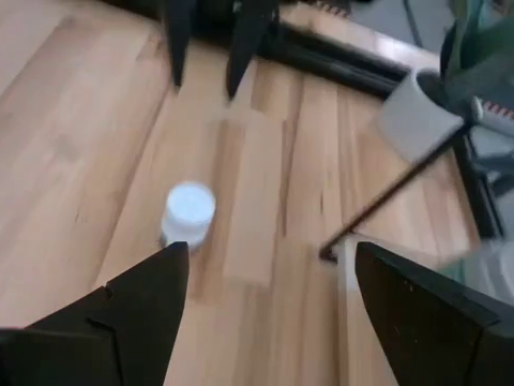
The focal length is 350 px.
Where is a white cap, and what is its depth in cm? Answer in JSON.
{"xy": [190, 203], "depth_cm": 23.4}
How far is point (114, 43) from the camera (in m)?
0.39
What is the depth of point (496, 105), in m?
2.30
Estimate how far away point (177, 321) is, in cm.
9.2
